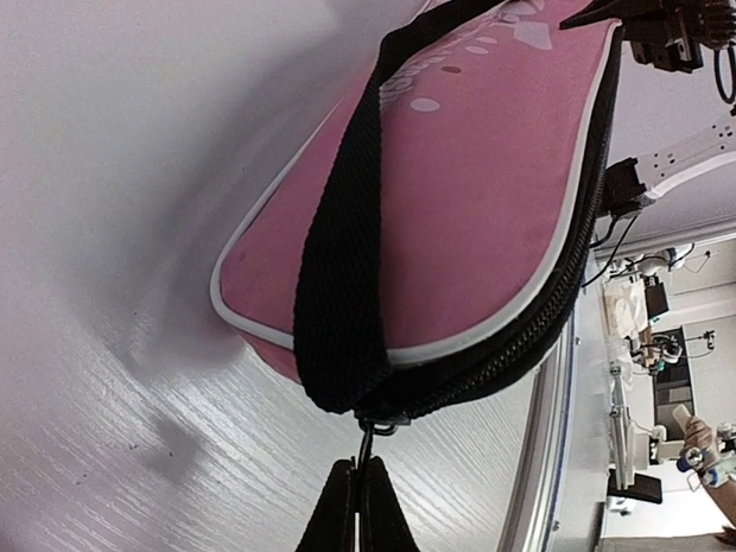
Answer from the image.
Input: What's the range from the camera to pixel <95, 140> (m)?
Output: Around 0.094 metres.
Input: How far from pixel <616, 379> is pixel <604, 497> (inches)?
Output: Somewhere around 11.5 inches.
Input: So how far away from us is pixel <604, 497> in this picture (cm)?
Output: Roughly 66.0 centimetres.
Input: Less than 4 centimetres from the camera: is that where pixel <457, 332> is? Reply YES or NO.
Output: NO
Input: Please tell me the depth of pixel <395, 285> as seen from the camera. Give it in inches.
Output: About 3.6 inches from the camera.
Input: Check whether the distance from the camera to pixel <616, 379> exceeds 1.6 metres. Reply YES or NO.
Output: NO
